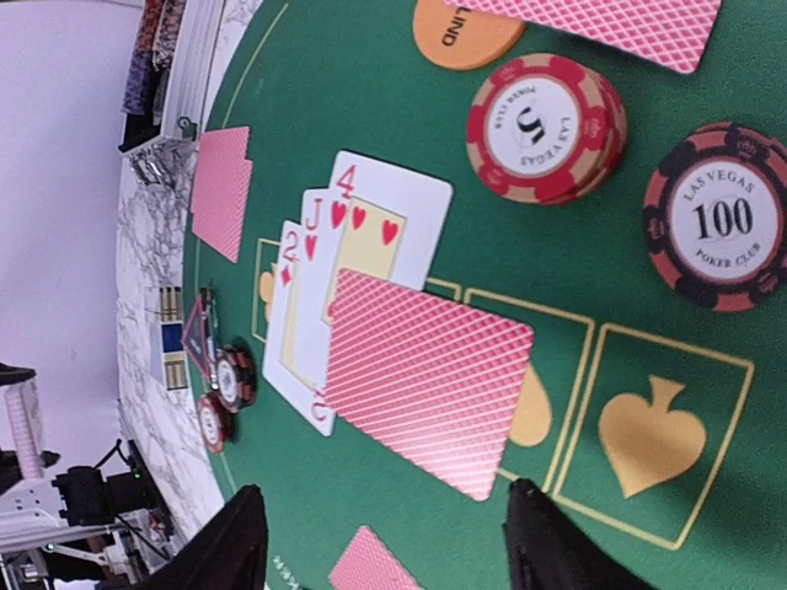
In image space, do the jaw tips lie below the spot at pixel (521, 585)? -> no
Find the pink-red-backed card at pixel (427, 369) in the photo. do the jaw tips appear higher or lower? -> lower
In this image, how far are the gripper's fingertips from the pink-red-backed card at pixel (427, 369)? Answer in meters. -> 0.060
